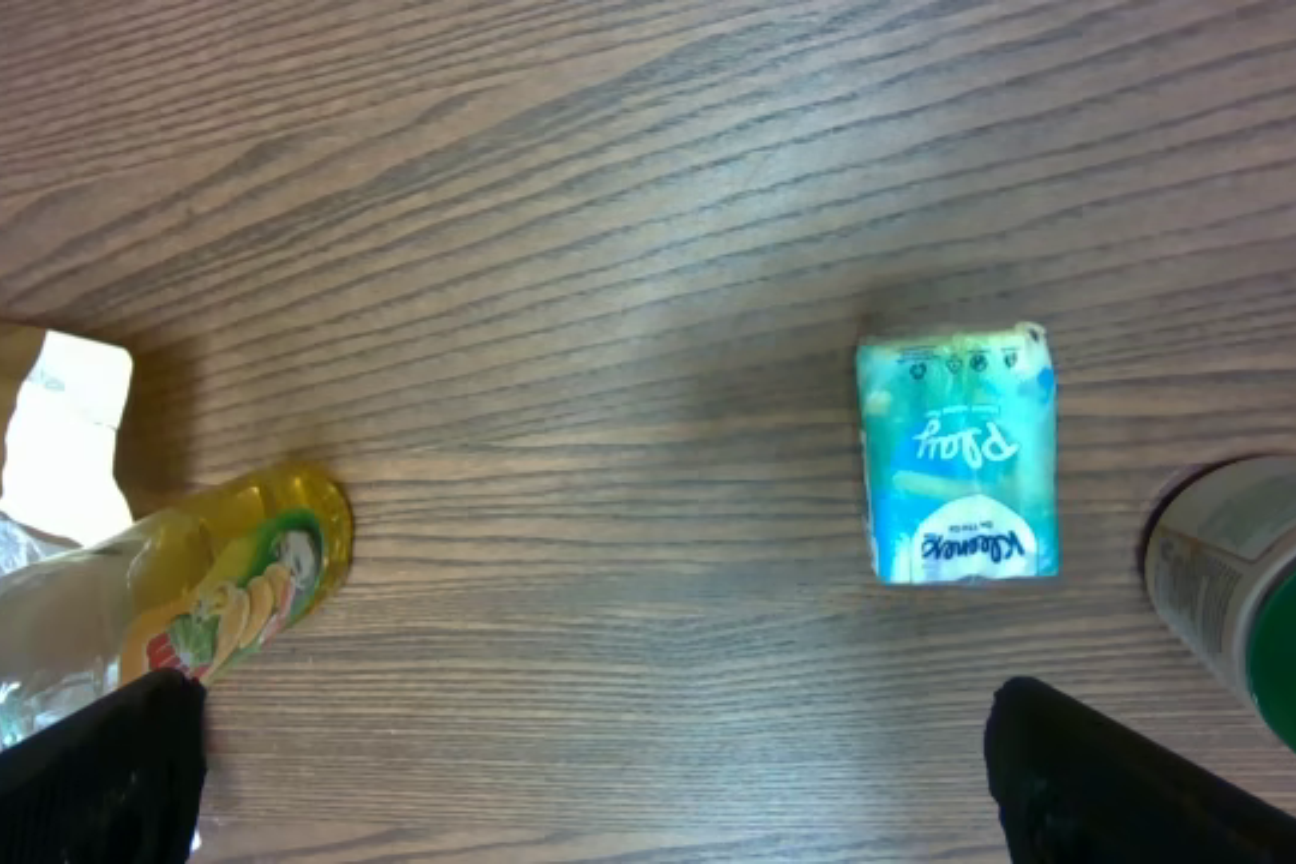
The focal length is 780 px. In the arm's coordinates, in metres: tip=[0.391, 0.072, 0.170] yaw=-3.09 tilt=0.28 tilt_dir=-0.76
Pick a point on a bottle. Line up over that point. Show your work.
Bottle: pixel (1270, 536)
Going straight down, the gripper lands at: (719, 418)
Error right in the image ≈ 0.141 m
Error up in the image ≈ -0.013 m
Image right, in the arm's axes = (cos(yaw), sin(yaw)) = (cos(-3.09), sin(-3.09)) = (-0.999, -0.052)
Image up, in the arm's axes = (-sin(yaw), cos(yaw)) = (0.052, -0.999)
Move = error right * image right + error up * image up = 0.141 * (-0.999, -0.052) + (-0.013) * (0.052, -0.999) = (-0.142, 0.006) m
Goal = tip + move = (0.391, 0.072) + (-0.142, 0.006) = (0.249, 0.078) m
Length of the move = sqrt((-0.142)^2 + 0.006^2) = 0.142 m
Lined up before the move (within 0.02 m)? 0.142 >= 0.02, so no
